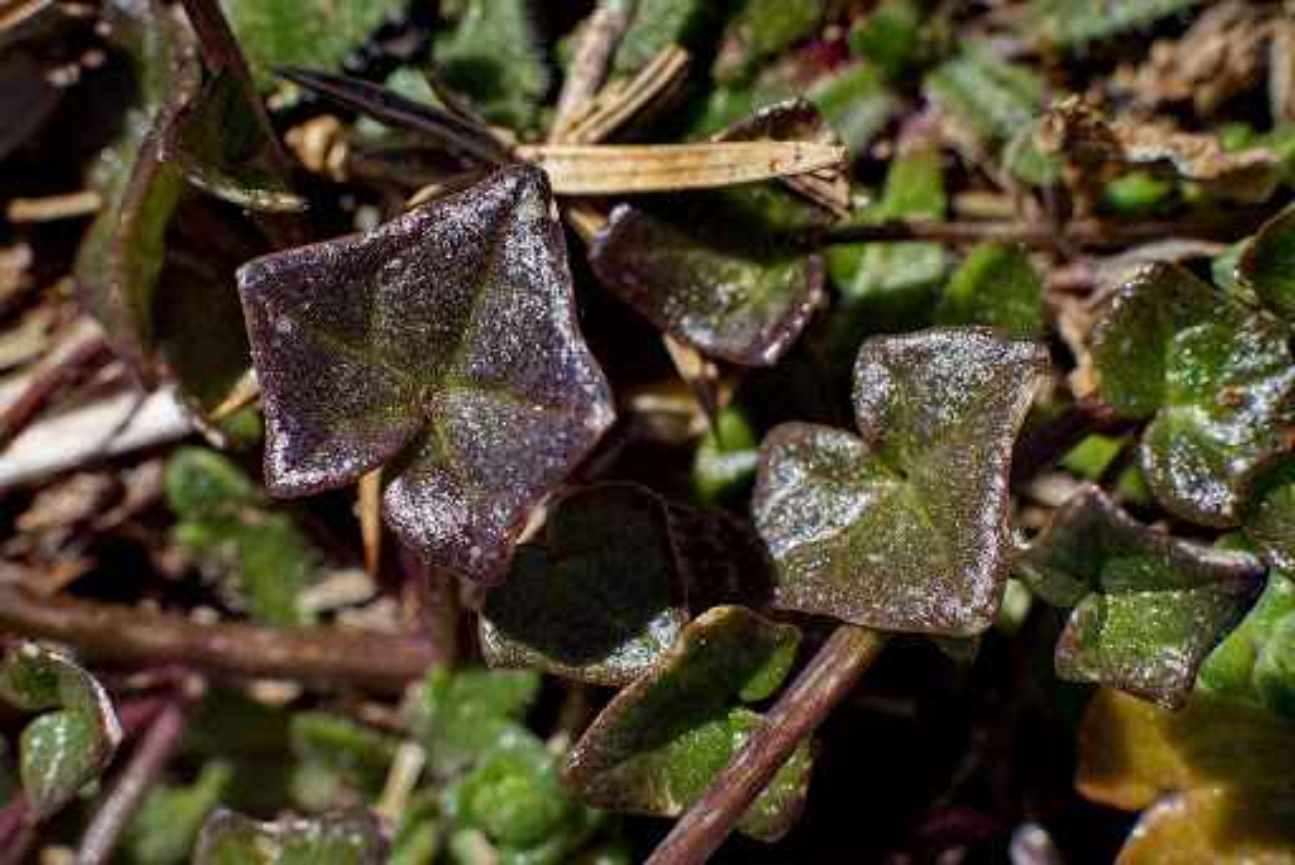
### Tell me the actual length of the dry straw stem @ column 674, row 165.
0.011 m or so.

